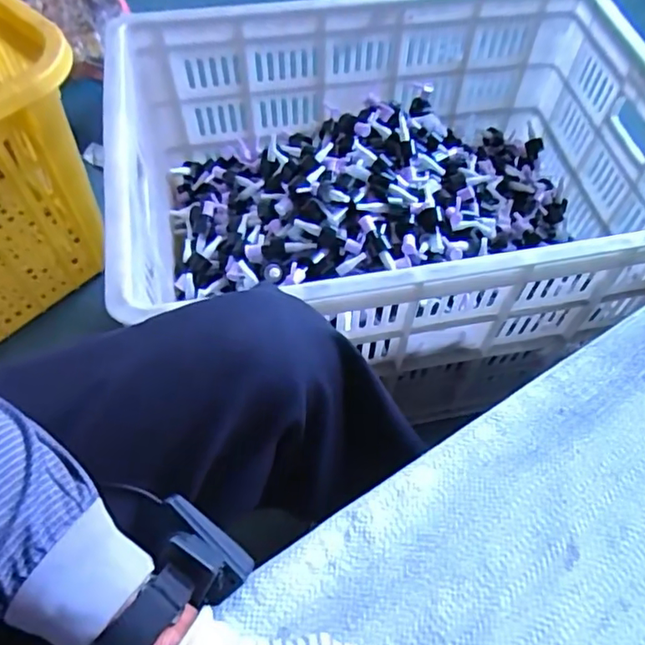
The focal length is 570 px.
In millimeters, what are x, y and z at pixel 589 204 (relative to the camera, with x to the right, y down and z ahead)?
(429, -189, 892)

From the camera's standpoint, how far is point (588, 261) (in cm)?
55.7

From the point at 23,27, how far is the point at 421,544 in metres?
0.787

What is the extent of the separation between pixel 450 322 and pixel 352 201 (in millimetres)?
205

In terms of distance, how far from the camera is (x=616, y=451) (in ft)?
1.366

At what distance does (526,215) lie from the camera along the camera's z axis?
872 millimetres

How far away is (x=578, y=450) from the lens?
0.416 metres

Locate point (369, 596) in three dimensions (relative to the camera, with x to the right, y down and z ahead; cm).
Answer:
(3.1, 17.7, 36.6)

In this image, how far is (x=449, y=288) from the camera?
21.99 inches

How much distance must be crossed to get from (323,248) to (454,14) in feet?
1.254

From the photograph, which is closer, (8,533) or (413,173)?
(8,533)

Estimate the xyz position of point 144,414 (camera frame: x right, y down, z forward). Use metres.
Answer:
(-0.119, 0.062, 0.388)

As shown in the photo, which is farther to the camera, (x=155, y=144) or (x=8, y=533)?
(x=155, y=144)

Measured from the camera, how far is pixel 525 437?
425 millimetres

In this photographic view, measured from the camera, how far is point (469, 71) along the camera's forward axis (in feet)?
2.896

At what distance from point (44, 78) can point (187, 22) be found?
0.615 ft

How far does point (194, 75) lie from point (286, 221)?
250 mm

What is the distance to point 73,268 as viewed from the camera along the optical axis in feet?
3.267

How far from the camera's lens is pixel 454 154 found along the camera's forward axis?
32.05 inches

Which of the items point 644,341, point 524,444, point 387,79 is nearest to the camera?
point 524,444

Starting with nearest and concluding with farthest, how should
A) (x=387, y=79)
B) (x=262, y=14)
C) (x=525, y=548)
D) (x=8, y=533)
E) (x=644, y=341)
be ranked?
(x=8, y=533) → (x=525, y=548) → (x=644, y=341) → (x=262, y=14) → (x=387, y=79)

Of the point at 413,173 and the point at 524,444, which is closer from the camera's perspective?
the point at 524,444

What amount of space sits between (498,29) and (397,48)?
150mm
